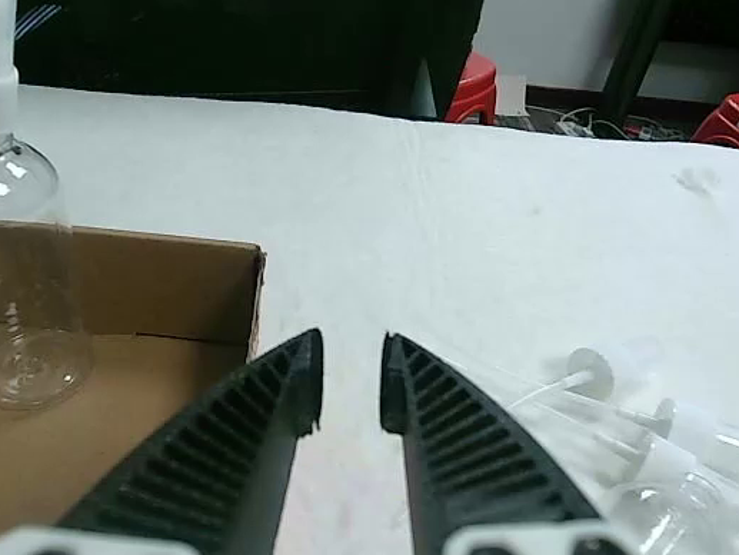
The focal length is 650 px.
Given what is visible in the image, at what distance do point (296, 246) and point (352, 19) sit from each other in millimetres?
265

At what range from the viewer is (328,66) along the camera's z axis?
0.57m

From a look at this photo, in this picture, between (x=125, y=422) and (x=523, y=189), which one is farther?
(x=523, y=189)

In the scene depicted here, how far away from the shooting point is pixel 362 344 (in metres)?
0.32

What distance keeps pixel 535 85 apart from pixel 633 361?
64.75 inches

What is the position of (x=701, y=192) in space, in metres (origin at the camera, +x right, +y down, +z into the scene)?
(0.229, -0.059, 0.455)

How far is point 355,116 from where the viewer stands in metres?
0.50

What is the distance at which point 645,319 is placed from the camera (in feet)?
1.16

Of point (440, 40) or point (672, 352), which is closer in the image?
point (672, 352)

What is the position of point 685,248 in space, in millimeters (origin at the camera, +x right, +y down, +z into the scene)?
(193, -18, 404)

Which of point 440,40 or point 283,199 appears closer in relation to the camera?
point 283,199

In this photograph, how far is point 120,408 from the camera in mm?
281

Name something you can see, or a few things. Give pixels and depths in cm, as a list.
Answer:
- box [159, 286]: 28.6 cm

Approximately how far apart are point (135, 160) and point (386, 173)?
0.556ft

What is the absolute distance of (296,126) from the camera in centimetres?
48.2

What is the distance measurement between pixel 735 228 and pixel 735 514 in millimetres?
220

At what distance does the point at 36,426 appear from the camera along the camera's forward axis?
0.886 ft

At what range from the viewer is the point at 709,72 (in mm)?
1770
